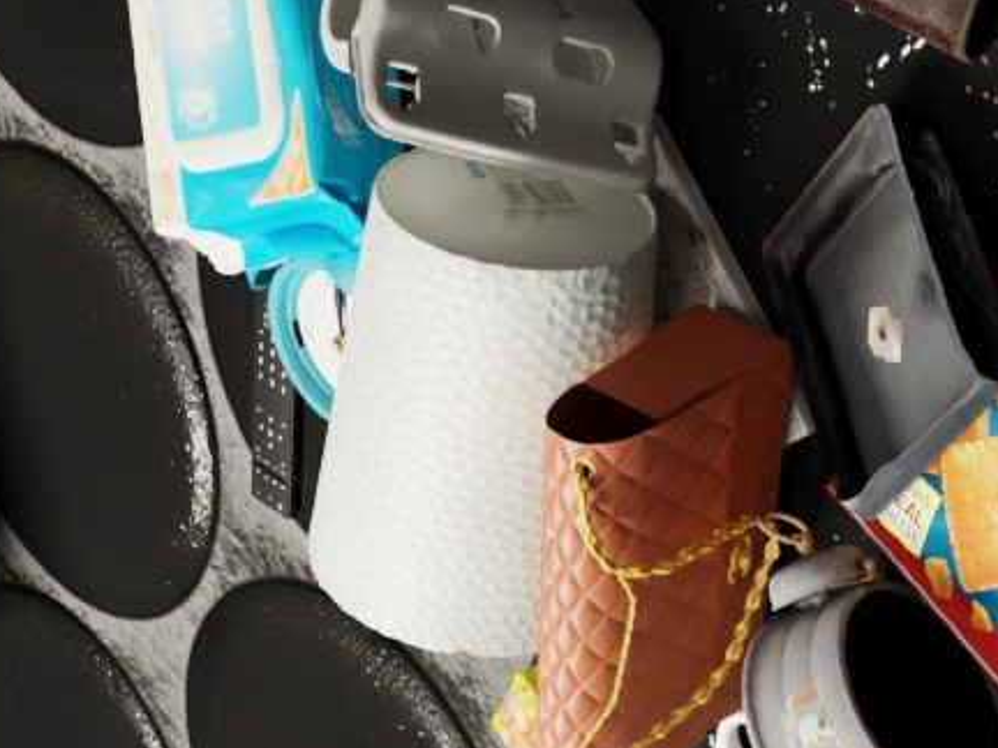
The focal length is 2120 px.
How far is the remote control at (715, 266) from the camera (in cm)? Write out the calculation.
Edges: (652, 127), (812, 434)
Actual span across the line of sight ≈ 13.3 cm
Apparent span = √((812 - 652)² + (434 - 127)²) = 346 px
Depth = focal length × actual span / apparent span = 2120 × 13.3 / 346 = 81.5 cm
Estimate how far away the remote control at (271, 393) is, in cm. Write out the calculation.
Edges: (271, 293), (265, 504)
Actual span across the line of sight ≈ 10.2 cm
Apparent span = √((271 - 265)² + (504 - 293)²) = 211 px
Depth = focal length × actual span / apparent span = 2120 × 10.2 / 211 = 102.5 cm
